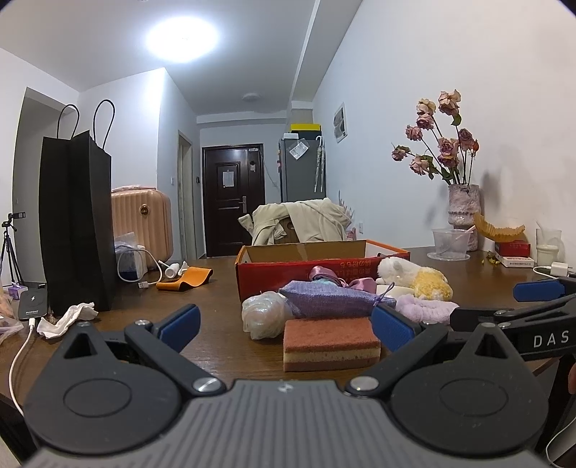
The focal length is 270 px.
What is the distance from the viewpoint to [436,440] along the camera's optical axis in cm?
3.5

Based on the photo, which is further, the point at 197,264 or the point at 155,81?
the point at 155,81

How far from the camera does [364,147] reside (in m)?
1.96

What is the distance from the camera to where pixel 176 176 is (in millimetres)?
3379

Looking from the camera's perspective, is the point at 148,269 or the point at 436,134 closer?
the point at 148,269

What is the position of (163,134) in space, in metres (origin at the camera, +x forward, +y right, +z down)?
(2.807, -1.468, -1.261)

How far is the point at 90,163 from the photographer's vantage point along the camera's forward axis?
367mm

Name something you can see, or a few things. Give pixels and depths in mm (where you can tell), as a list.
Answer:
- black paper bag (76, 223): 356 mm
- crumpled tissue (67, 319): 289 mm
- plastic cup (450, 243): 699 mm
- red-and-yellow sponge (331, 344): 243 mm
- open red cardboard box (317, 257)
- brown table (216, 288): 544 mm

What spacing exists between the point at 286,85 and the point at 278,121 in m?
1.23

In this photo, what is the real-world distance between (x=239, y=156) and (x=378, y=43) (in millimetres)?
3751

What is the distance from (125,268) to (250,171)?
4.48 meters

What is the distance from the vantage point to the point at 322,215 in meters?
1.42

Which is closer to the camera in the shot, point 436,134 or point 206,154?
point 436,134

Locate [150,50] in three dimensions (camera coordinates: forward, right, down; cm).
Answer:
(206.9, -145.6, -202.5)

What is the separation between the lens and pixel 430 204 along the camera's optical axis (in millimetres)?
1167

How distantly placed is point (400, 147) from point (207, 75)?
3.02m

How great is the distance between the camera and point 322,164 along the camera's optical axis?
3267 millimetres

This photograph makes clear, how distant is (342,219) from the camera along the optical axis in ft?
4.63
